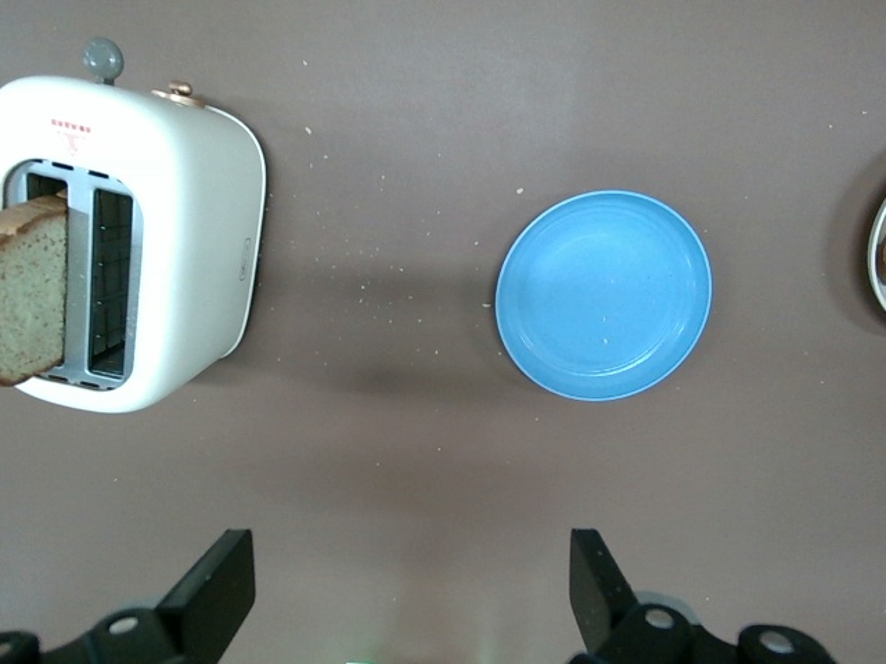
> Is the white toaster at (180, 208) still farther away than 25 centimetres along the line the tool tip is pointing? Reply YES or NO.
NO.
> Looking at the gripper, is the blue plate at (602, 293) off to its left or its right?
right
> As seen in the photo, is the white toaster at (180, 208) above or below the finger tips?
Above.
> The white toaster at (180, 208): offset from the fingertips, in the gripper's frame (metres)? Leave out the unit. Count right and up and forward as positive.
(-0.163, 0.130, 0.193)
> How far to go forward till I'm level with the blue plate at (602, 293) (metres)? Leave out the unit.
0.353
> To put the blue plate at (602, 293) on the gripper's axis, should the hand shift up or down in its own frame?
up
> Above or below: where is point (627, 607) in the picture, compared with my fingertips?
Below.
